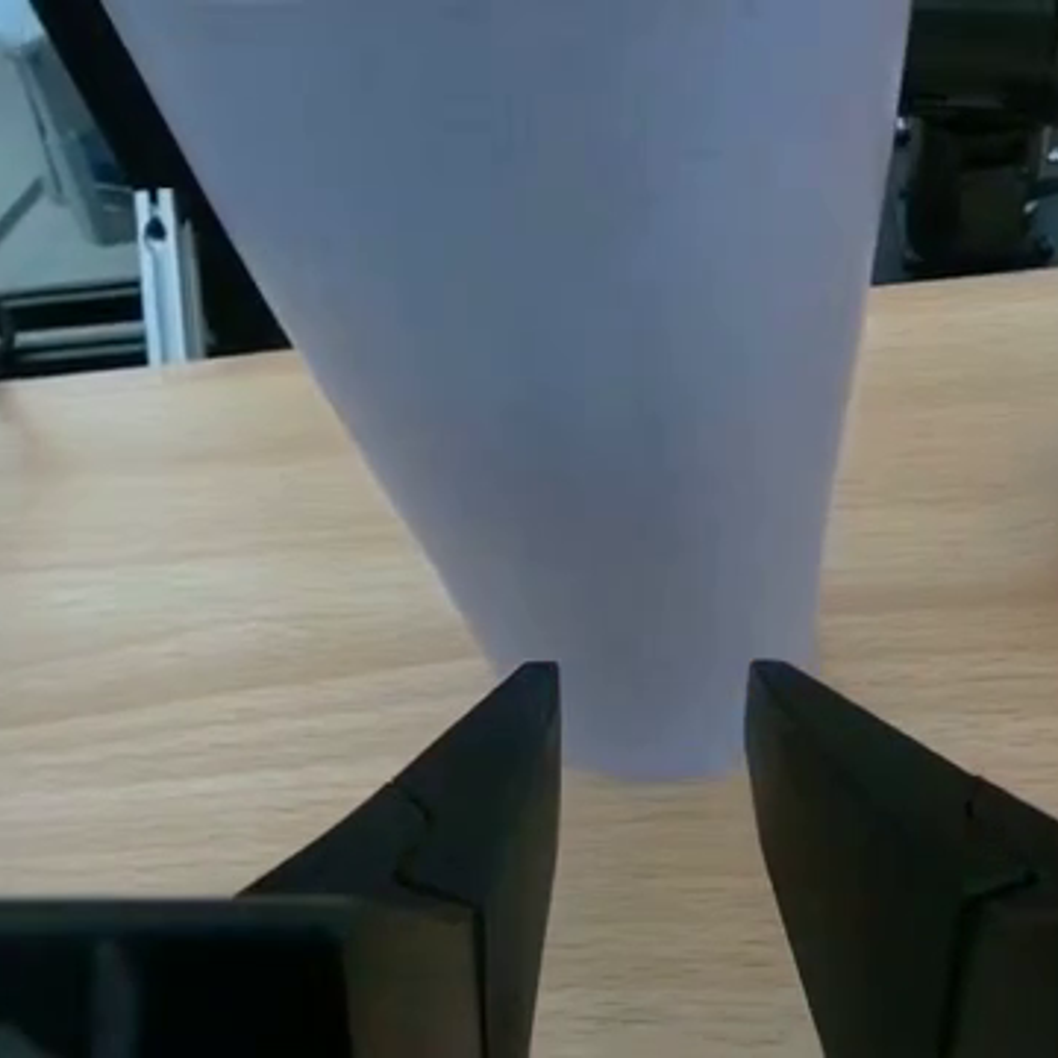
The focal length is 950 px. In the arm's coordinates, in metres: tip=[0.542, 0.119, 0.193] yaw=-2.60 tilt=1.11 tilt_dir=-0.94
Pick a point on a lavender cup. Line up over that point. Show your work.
Lavender cup: at (559, 327)
Going straight down, the gripper lands at: (707, 890)
Error right in the picture: about -0.005 m
Error up in the picture: about 0.015 m
Picture right, in the arm's axes = (cos(yaw), sin(yaw)) = (cos(-2.60), sin(-2.60)) = (-0.857, -0.516)
Picture up, in the arm's axes = (-sin(yaw), cos(yaw)) = (0.516, -0.857)
Move = error right * picture right + error up * picture up = -0.005 * (-0.857, -0.516) + 0.015 * (0.516, -0.857) = (0.012, -0.010) m
Target = tip + move = (0.542, 0.119) + (0.012, -0.010) = (0.554, 0.109) m
Length of the move = sqrt(0.012^2 + (-0.010)^2) = 0.016 m
Lined up already (within 0.02 m)? 0.016 < 0.02, so yes
